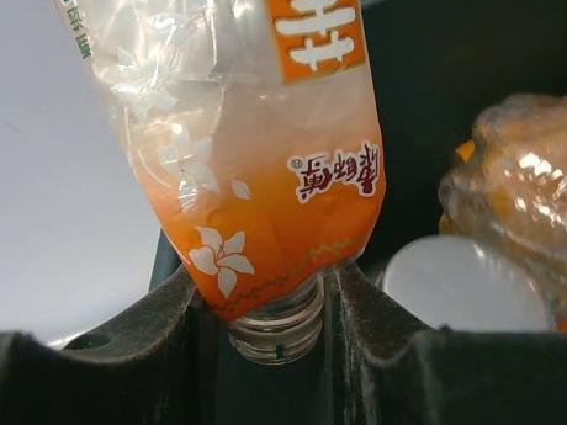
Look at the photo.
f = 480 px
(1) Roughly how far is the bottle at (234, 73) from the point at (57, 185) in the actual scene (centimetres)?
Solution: 39.9 centimetres.
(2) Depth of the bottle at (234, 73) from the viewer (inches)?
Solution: 3.5 inches.
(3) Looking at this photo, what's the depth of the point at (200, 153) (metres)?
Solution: 0.092 metres.
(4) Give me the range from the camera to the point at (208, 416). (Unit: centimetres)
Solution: 11.5 centimetres.
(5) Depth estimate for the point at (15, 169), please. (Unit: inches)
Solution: 16.4 inches.
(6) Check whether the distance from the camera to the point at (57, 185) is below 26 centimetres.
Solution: No.
